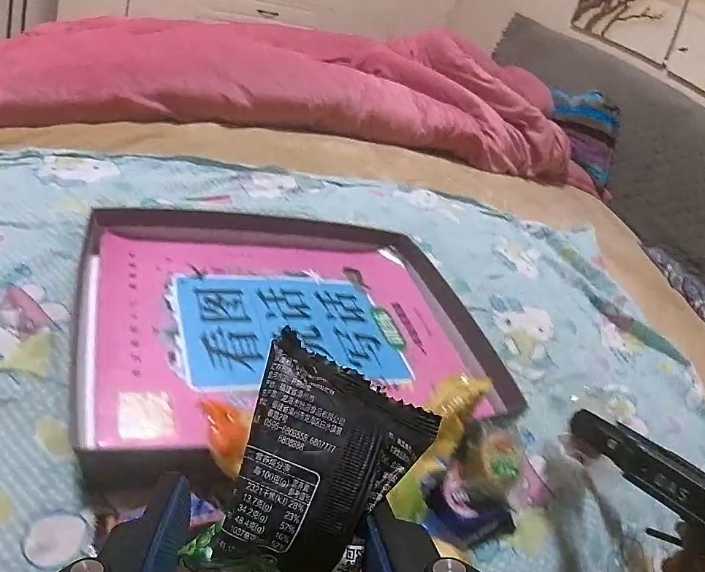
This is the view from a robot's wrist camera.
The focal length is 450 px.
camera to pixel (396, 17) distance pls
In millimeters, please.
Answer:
About 2613 mm.
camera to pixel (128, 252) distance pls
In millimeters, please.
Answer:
About 329 mm.
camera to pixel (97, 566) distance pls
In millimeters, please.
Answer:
About 59 mm.
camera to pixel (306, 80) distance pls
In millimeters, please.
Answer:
About 739 mm.
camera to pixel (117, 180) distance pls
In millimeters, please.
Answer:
About 421 mm.
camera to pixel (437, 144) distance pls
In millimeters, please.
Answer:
About 924 mm.
